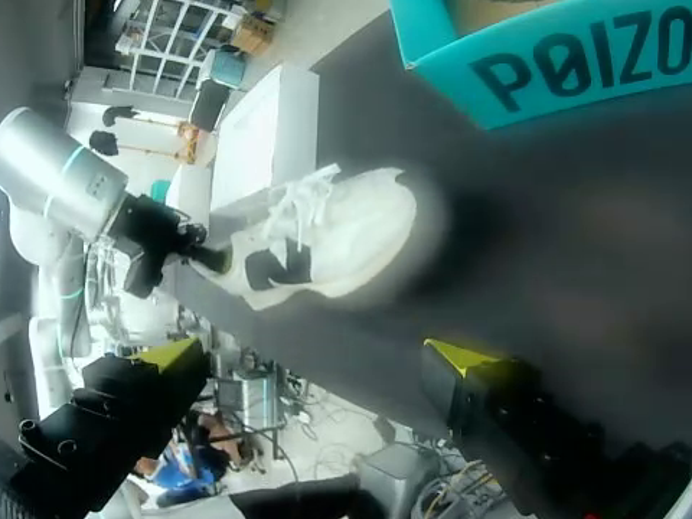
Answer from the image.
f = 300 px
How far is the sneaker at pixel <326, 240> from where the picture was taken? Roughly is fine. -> ~27 cm
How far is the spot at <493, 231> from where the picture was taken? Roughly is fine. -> ~32 cm
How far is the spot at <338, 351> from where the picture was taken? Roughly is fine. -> ~52 cm
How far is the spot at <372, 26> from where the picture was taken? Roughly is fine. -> ~46 cm
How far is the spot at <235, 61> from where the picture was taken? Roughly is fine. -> ~303 cm
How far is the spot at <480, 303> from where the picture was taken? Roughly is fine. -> ~33 cm
